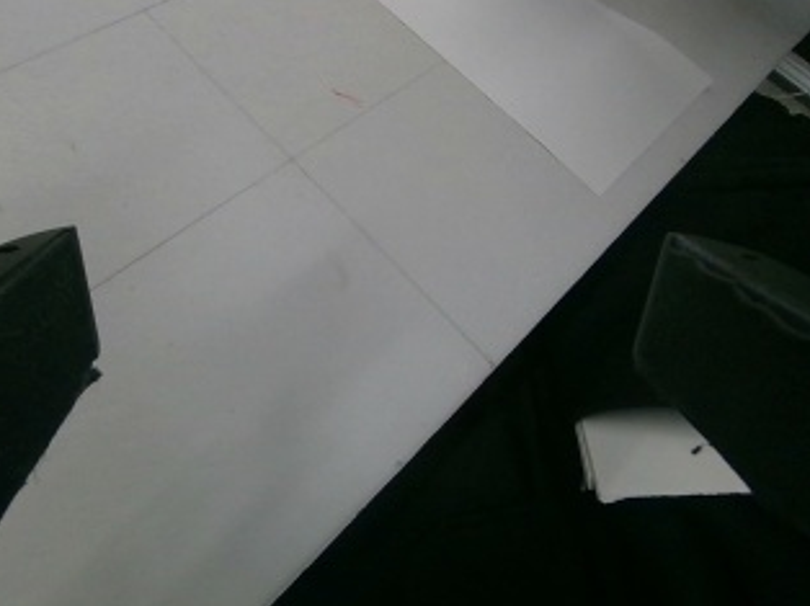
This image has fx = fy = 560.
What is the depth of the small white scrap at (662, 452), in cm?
22.5
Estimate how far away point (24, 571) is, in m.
0.145
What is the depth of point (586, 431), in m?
0.235
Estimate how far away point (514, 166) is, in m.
0.237
